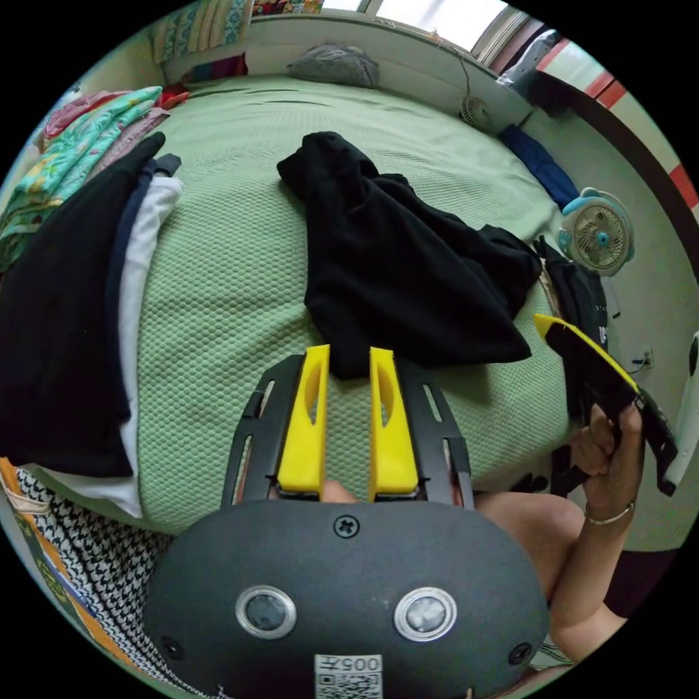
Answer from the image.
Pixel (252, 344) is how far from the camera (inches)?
The depth is 7.3 in.
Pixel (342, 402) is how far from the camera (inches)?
The depth is 7.7 in.
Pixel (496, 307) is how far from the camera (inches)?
The depth is 8.4 in.
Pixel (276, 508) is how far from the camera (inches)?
The depth is 1.8 in.
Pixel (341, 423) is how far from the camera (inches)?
The depth is 7.5 in.
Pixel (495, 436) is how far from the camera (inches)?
The depth is 8.7 in.
